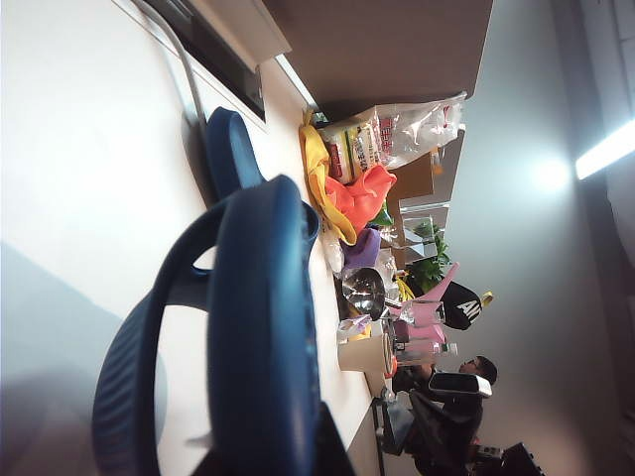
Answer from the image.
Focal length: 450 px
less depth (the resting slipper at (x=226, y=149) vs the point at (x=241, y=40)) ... the resting slipper at (x=226, y=149)
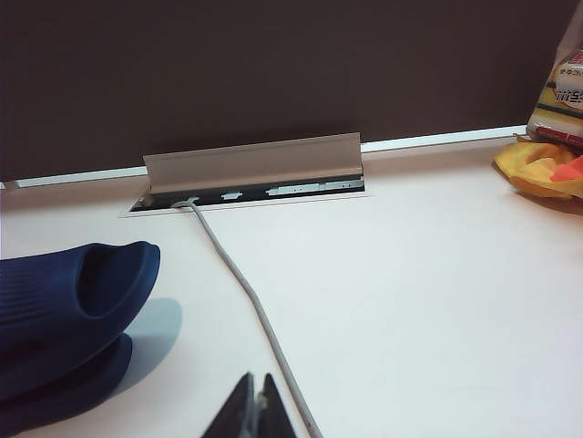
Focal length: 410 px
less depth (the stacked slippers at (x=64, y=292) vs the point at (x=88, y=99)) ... the stacked slippers at (x=64, y=292)
